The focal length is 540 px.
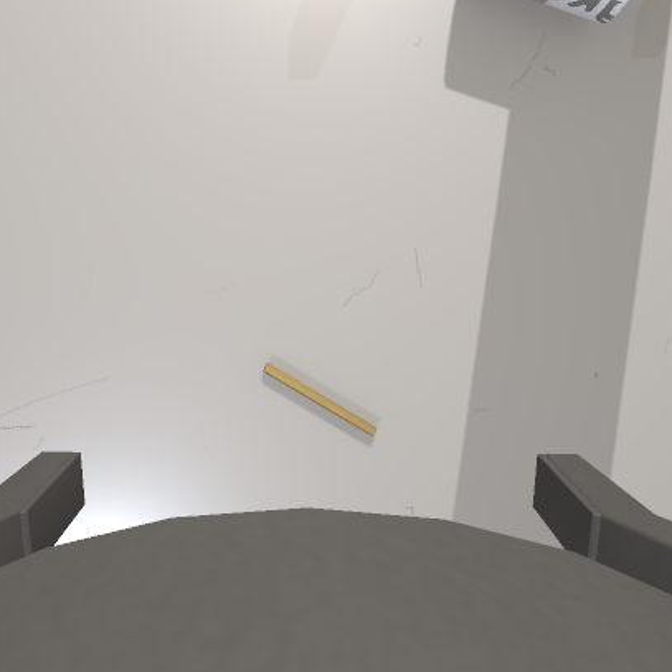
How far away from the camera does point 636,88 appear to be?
197mm

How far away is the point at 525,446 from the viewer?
216 millimetres

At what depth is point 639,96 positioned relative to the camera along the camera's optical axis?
0.650 feet

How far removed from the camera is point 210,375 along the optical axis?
198mm

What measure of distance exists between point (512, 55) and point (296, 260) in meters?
0.104

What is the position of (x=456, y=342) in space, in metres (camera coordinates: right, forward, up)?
(0.045, 0.206, -0.002)

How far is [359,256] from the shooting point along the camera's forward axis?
0.197 meters

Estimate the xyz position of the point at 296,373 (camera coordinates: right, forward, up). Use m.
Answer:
(-0.015, 0.202, -0.014)

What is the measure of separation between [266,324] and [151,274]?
4.5 centimetres

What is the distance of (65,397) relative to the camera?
194mm

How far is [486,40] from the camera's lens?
0.619ft

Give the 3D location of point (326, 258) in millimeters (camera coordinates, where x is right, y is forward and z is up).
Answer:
(-4, 196, 28)

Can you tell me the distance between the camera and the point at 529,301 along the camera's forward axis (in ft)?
0.677

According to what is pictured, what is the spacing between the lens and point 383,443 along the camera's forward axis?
8.26 inches
